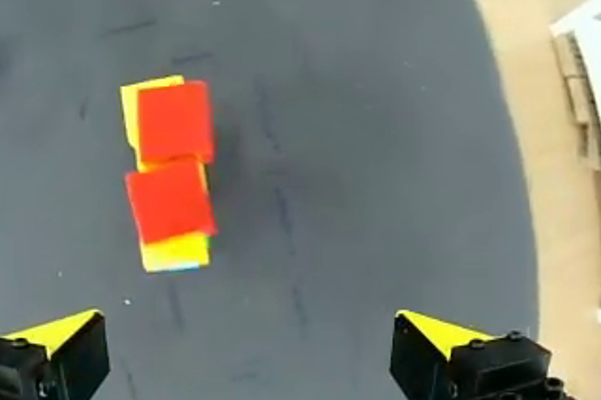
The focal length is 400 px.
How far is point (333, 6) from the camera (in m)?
0.296
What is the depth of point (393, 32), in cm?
29.7
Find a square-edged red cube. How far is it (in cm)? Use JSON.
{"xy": [169, 200], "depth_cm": 15.3}
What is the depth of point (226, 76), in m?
0.282
